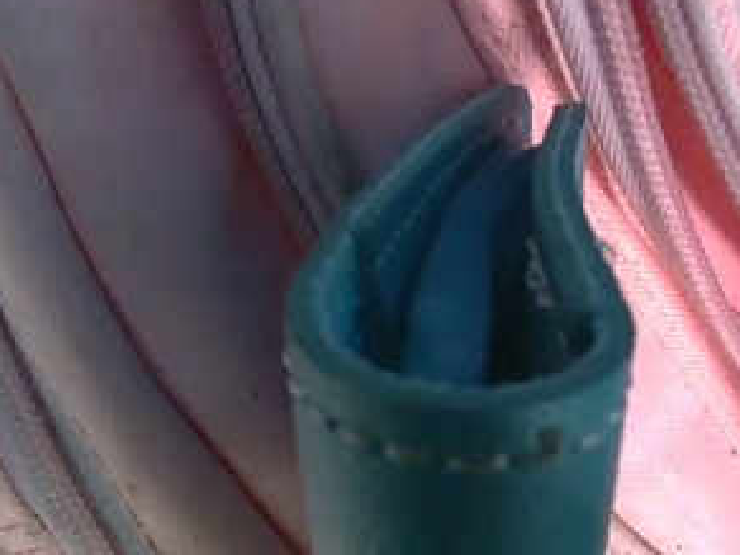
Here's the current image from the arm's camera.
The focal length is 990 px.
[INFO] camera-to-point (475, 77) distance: 11.4 cm
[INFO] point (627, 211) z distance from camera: 12.0 cm
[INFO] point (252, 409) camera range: 11.5 cm
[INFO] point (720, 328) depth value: 12.8 cm
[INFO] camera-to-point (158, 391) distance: 11.6 cm
